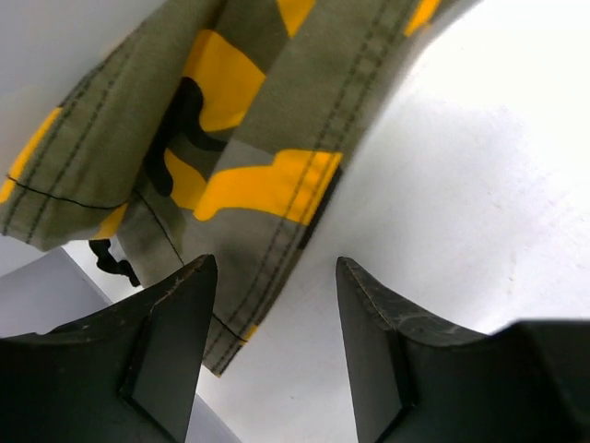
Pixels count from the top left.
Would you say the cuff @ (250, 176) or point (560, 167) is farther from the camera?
The cuff @ (250, 176)
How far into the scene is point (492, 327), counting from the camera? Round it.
13 cm
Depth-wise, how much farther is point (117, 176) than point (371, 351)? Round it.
5 cm
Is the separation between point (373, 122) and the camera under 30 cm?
Yes
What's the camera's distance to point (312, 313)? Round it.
16 cm
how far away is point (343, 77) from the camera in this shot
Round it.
13 cm
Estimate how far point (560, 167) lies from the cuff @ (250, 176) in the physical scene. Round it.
11 cm
